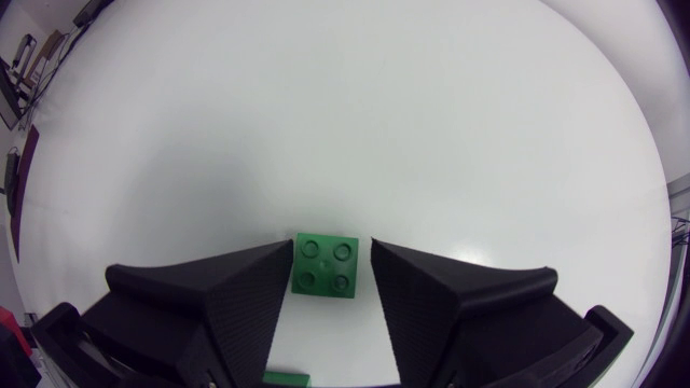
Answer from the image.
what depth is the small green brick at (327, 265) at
Approximately 147 mm.

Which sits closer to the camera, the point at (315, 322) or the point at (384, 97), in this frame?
The point at (315, 322).

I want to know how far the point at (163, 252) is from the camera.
Approximately 144 mm.

